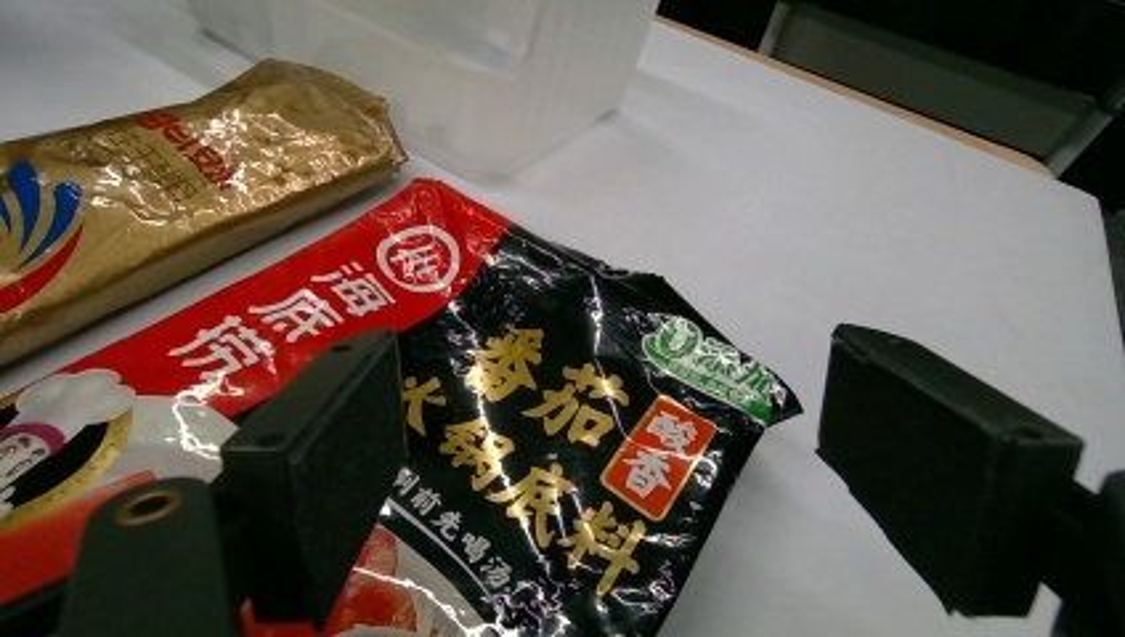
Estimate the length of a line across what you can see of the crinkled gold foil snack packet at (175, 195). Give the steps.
True size: about 6.0 cm
Opposite edges: (137, 115), (209, 266)
Size in pixels = sqrt((209 - 137)^2 + (266 - 115)^2) = 167 px
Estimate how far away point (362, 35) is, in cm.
23.5
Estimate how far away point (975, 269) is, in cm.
28.3
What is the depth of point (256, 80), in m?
0.240
